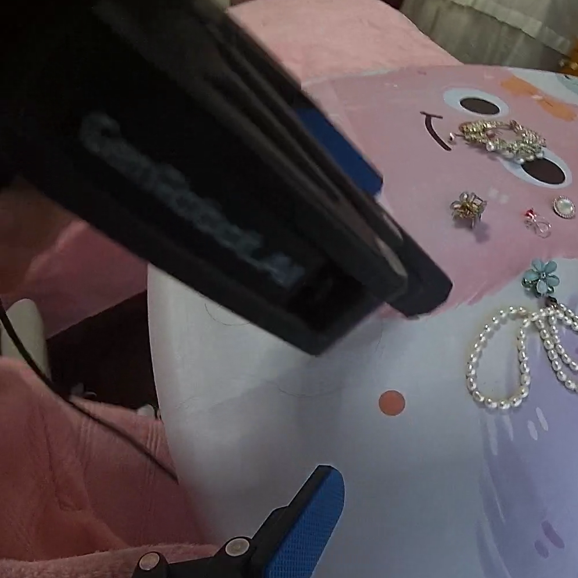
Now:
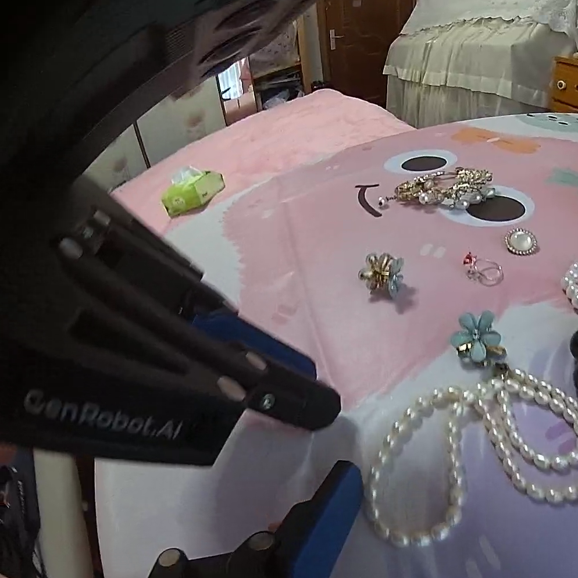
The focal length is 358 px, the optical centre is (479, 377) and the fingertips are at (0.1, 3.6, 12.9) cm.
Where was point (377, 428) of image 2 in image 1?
[469, 325]
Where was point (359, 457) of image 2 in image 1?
[459, 344]
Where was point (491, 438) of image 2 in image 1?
[545, 346]
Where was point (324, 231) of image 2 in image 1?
[401, 151]
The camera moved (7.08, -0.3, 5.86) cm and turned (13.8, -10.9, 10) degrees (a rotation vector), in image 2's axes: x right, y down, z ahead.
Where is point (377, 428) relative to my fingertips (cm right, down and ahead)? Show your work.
Same point in image 1: (469, 325)
Lens distortion: small
With the camera's turn undone = (469, 325) rotated by (-13.8, 10.9, -10) degrees = (536, 408)
Parallax in x = 536 - 377 = 159 px
Pixels from centre = 536 - 479 = 57 px
Depth = (focal length · move right - pixels from centre · move ahead) / parallax = (358 · 7.08 - 57 · 5.86) / 159 = (2534.64 - 334.02) / 159 = 2200.62 / 159 = 13.8 cm
Right of the camera ≈ -4.1 cm
Down from the camera ≈ 2.0 cm
Offset = (right, down, depth) - fingertips = (-4.1, 2.0, 13.8) - (0.1, 3.6, 12.9) = (-4.2, -1.6, 0.9) cm
If I closed now, would that point be between the fingertips? maybe
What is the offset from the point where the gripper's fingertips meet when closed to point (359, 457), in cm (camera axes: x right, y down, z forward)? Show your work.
Same point in image 1: (459, 344)
Lens distortion: small
With the camera's turn undone = (459, 344) rotated by (-13.8, 10.9, -10) degrees = (530, 429)
Parallax in x = 530 - 359 = 171 px
Pixels from centre = 530 - 479 = 51 px
Depth = (focal length · move right - pixels from centre · move ahead) / parallax = (358 · 7.08 - 51 · 5.86) / 171 = (2534.64 - 298.86) / 171 = 2235.78 / 171 = 13.1 cm
Right of the camera ≈ -4.7 cm
Down from the camera ≈ 3.1 cm
Offset = (right, down, depth) - fingertips = (-4.7, 3.1, 13.1) - (0.1, 3.6, 12.9) = (-4.8, -0.5, 0.2) cm
If I closed now, would that point be between the fingertips? maybe
